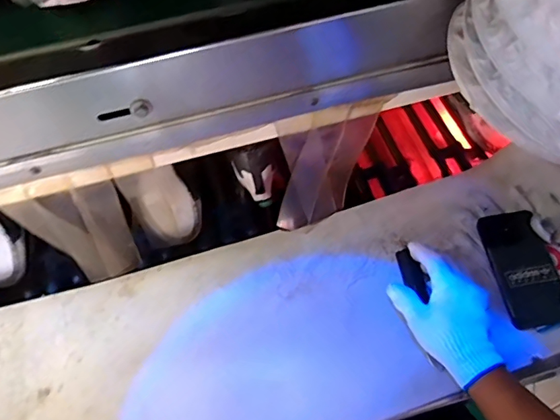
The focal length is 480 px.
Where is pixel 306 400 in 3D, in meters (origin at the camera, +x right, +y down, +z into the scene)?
(0.034, 0.241, 0.597)

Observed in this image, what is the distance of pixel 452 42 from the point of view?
0.460 m

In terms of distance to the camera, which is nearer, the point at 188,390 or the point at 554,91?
the point at 554,91

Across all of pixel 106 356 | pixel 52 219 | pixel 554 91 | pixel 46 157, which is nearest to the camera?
pixel 554 91

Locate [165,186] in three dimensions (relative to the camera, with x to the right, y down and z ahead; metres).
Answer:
(-0.178, -0.037, 0.766)

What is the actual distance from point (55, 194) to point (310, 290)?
1.116ft

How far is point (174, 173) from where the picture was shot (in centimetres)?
77.0

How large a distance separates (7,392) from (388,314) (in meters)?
0.506

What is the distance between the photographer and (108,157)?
550 millimetres

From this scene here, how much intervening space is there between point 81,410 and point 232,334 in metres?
0.210

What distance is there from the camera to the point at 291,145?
0.602 metres

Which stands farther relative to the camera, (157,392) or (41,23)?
(157,392)

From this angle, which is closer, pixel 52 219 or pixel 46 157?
pixel 46 157

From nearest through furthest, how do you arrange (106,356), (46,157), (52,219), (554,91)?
1. (554,91)
2. (46,157)
3. (52,219)
4. (106,356)

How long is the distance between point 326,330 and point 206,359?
6.37 inches

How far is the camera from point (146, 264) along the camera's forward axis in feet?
2.464

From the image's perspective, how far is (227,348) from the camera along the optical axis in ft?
2.074

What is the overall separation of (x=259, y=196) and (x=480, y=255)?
340mm

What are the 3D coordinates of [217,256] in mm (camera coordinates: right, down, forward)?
(-90, 67, 703)

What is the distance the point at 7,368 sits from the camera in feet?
2.131

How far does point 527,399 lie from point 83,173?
0.556 metres

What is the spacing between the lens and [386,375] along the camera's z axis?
59.9 cm

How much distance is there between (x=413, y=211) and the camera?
734 millimetres
